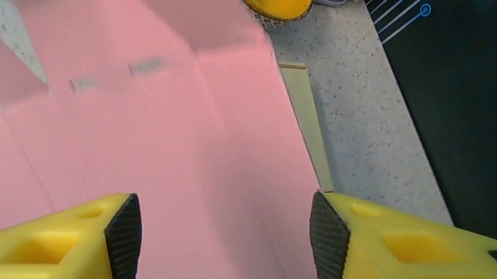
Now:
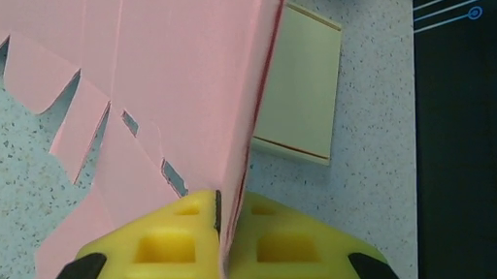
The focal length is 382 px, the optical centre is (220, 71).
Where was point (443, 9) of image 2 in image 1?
[398, 15]
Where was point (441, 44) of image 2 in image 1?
[408, 46]
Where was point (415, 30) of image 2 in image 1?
[382, 41]
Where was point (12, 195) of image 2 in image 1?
out of view
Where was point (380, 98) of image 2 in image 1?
[370, 115]
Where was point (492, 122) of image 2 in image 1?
[480, 104]
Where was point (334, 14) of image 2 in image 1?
[299, 53]
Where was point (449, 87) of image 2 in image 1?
[431, 84]
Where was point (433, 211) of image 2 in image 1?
[463, 209]
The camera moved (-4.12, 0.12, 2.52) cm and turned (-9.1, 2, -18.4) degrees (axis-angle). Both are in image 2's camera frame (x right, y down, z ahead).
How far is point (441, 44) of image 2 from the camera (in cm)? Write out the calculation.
Match in image 1: (408, 46)
Lens distortion: small
Corrected for the turn = (408, 46) rotated by (9.1, -2, 18.4) degrees = (402, 45)
Disparity in x = 402 - 441 = -39 px
Pixels from centre = 402 - 220 = 182 px
Depth = (focal length × move right - pixels from centre × move ahead) / disparity = (382 × (-4.12) - 182 × 2.52) / (-39) = (-1573.84 - 458.64) / (-39) = -2032.48 / (-39) = 52.1 cm
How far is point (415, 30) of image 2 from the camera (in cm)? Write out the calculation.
Match in image 1: (382, 41)
Lens distortion: small
Corrected for the turn = (382, 41) rotated by (9.1, -2, 18.4) degrees = (380, 32)
Disparity in x = 380 - 415 = -35 px
Pixels from centre = 380 - 220 = 160 px
Depth = (focal length × move right - pixels from centre × move ahead) / disparity = (382 × (-4.12) - 160 × 2.52) / (-35) = (-1573.84 - 403.2) / (-35) = -1977.04 / (-35) = 56.5 cm
